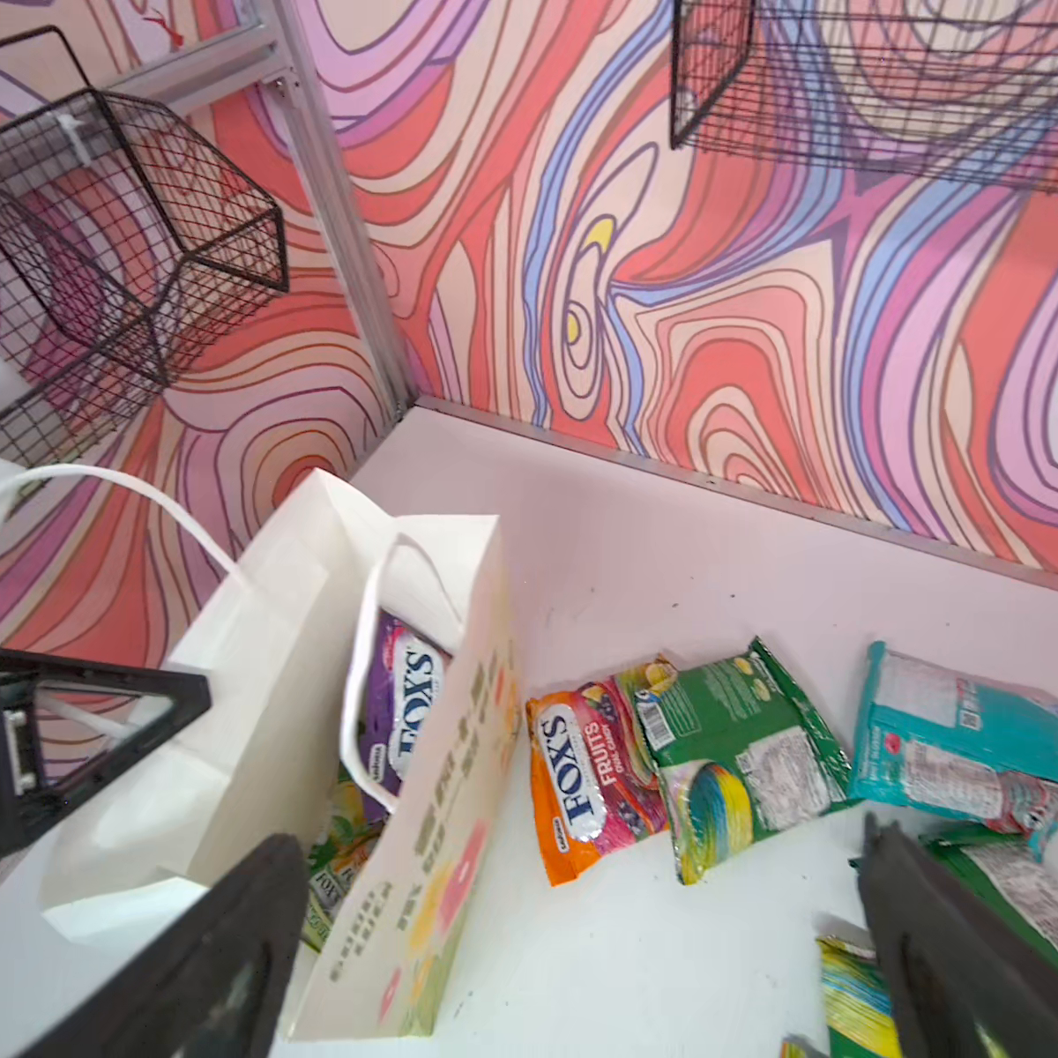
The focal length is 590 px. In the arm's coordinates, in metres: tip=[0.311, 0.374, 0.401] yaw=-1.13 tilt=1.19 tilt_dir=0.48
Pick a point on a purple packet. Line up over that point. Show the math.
Purple packet: at (401, 707)
Where the gripper would land: (626, 1031)
Error right in the picture ≈ -0.117 m
Error up in the picture ≈ 0.129 m
Picture right, in the arm's axes = (cos(yaw), sin(yaw)) = (cos(-1.13), sin(-1.13)) = (0.427, -0.904)
Picture up, in the arm's axes = (-sin(yaw), cos(yaw)) = (0.904, 0.427)
Move = error right * picture right + error up * picture up = -0.117 * (0.427, -0.904) + 0.129 * (0.904, 0.427) = (0.067, 0.161) m
Goal = tip + move = (0.311, 0.374) + (0.067, 0.161) = (0.378, 0.535) m
Length of the move = sqrt(0.067^2 + 0.161^2) = 0.174 m
Lined up before moving (within 0.02 m)? 0.174 >= 0.02, so no
